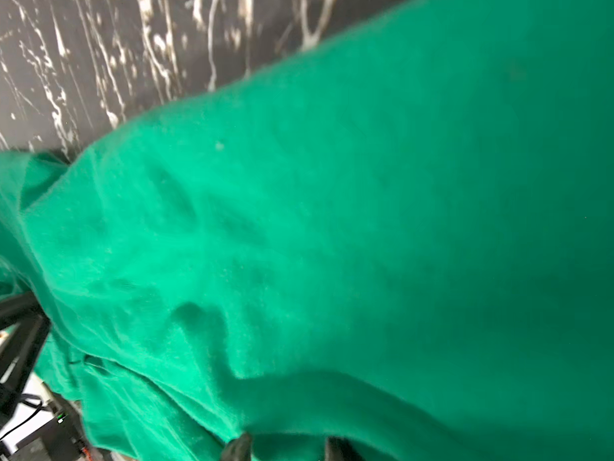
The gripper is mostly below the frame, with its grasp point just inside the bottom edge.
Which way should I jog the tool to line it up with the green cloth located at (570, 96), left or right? Right.
